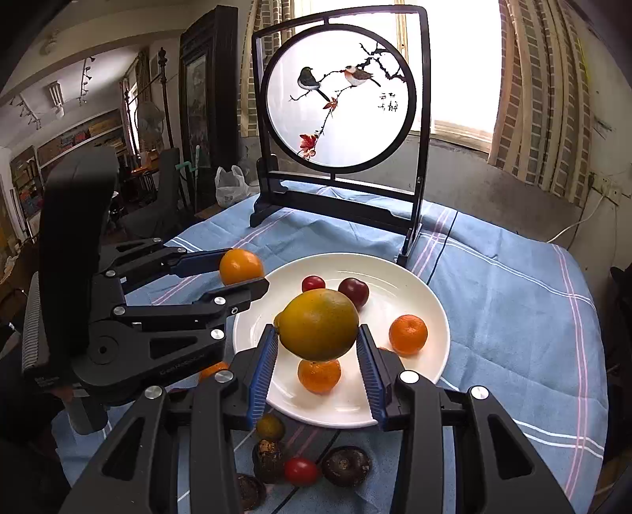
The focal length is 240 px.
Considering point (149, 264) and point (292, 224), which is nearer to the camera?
point (149, 264)

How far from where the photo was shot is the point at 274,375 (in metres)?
0.249

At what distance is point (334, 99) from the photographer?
1.159 ft

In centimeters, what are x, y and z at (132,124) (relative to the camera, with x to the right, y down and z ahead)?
(-279.3, -217.3, 235.4)

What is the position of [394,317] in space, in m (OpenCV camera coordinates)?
(0.100, 0.064, 0.305)

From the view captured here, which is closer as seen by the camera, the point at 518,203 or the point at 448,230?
the point at 448,230

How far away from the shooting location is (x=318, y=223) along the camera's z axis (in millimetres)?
513

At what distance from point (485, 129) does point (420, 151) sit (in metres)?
0.760

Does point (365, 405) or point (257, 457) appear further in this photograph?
point (365, 405)

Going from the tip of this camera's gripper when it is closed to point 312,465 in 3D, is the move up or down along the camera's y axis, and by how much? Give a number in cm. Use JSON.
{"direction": "down", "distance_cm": 13.2}

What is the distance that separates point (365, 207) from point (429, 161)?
0.708m

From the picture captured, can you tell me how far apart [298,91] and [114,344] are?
1.544ft

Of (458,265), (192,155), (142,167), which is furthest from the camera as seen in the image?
(142,167)

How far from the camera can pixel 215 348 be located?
4.31 inches

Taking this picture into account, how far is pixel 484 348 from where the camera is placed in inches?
10.09

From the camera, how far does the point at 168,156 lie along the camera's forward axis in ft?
5.311

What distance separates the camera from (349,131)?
382 millimetres

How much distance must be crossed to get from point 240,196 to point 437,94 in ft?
3.670

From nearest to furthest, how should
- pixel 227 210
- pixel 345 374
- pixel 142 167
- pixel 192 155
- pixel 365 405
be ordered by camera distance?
1. pixel 365 405
2. pixel 345 374
3. pixel 227 210
4. pixel 192 155
5. pixel 142 167

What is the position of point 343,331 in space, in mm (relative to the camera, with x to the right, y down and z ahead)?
(11, 28, 107)

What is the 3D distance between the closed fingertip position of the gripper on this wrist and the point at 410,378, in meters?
0.065

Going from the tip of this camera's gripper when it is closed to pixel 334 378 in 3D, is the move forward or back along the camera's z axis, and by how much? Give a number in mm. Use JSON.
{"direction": "forward", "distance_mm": 91}

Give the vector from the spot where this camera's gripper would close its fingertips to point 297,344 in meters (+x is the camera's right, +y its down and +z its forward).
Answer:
(-0.010, -0.002, -0.022)

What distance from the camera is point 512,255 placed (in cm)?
40.4

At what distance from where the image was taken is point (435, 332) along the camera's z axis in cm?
25.9

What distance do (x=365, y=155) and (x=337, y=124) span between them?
76 millimetres

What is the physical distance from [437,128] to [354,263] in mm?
884
